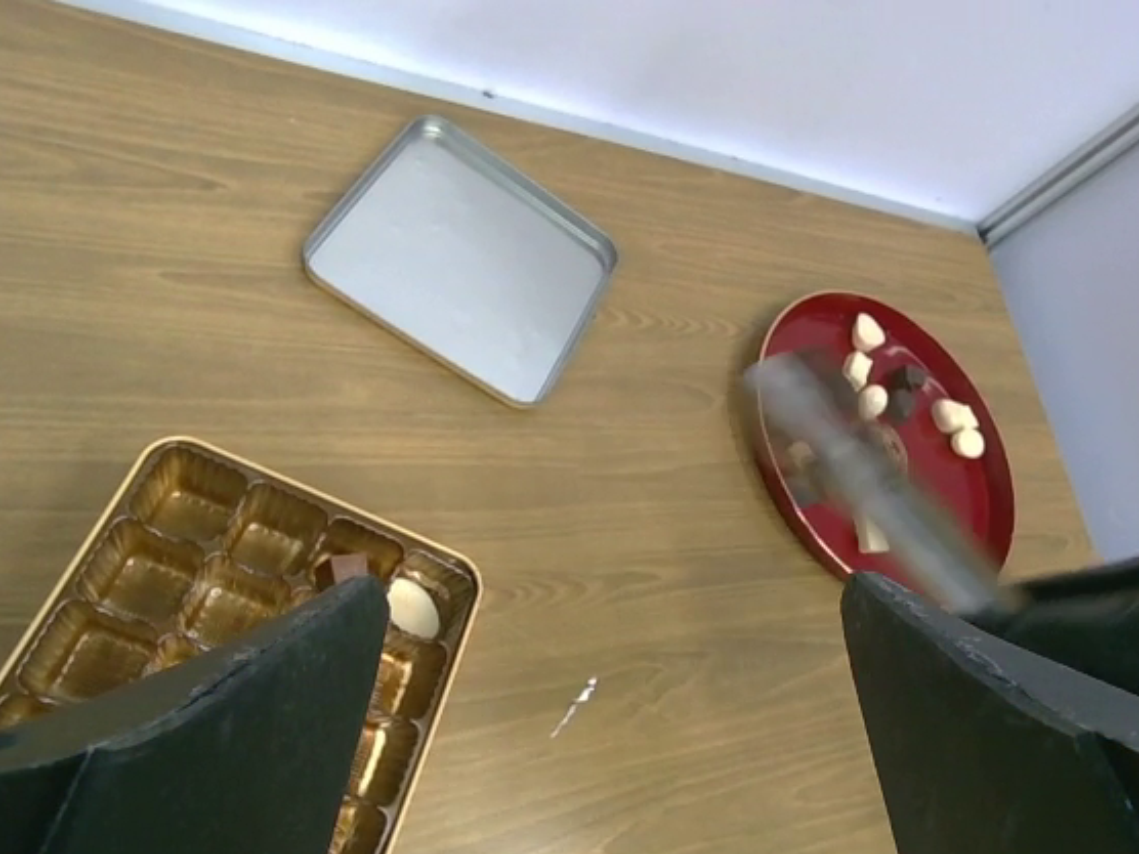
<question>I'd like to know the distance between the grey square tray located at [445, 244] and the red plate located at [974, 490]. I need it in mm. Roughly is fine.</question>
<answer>526 mm.</answer>
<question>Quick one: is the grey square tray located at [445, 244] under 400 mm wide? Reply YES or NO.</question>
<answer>YES.</answer>
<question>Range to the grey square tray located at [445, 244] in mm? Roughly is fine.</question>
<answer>573 mm.</answer>
